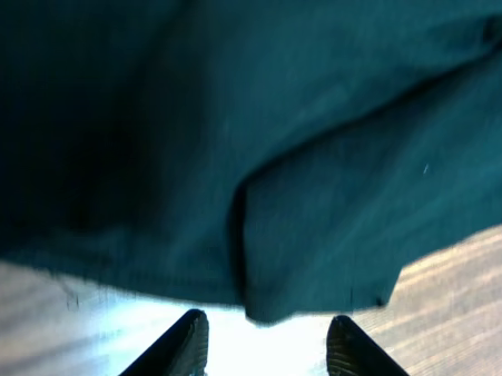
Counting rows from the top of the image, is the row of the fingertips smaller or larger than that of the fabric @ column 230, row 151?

larger

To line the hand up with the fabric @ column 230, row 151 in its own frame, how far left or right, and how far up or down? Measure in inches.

0.5 in to the left, 1.3 in up

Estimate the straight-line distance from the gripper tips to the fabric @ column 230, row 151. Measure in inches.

2.2 in

